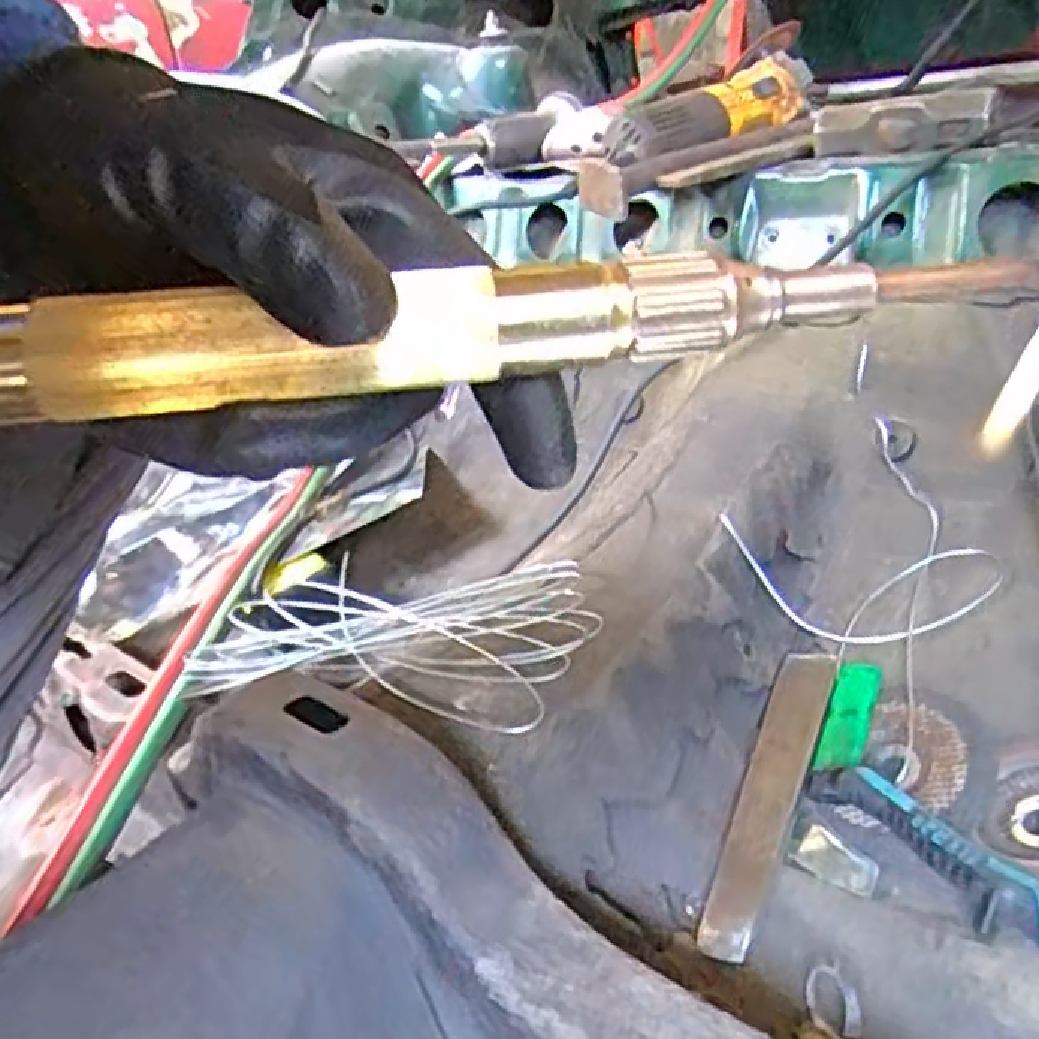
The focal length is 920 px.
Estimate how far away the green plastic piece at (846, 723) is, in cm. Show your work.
Edges: (863, 662), (833, 770)
Real size ≈ 5.9 cm
Apparent size = √((863 − 833)² + (770 − 662)²) = 112 px
Depth = focal length × real size / apparent size = 920 × 5.9 / 112 = 48.5 cm
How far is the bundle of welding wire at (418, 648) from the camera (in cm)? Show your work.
Edges: (195, 653), (584, 645)
Real size ≈ 21.5 cm
Apparent size = √((584 − 195)² + (653 − 645)²) = 389 px
Depth = focal length × real size / apparent size = 920 × 21.5 / 389 = 50.8 cm
